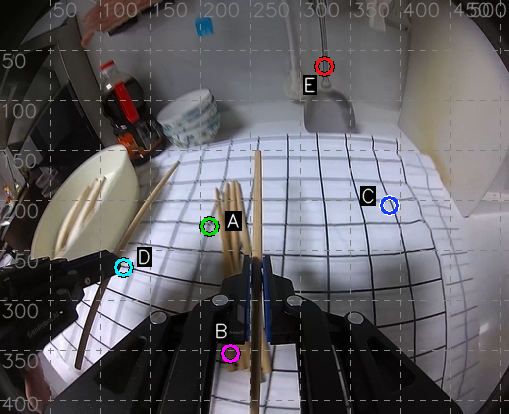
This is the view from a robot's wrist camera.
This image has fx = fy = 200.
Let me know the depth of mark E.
0.240 m.
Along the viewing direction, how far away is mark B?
0.143 m.
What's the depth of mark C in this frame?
0.209 m.
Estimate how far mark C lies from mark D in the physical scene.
0.365 m.
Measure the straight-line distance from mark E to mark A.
0.313 m.
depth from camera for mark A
0.241 m.
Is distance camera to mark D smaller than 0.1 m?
No.
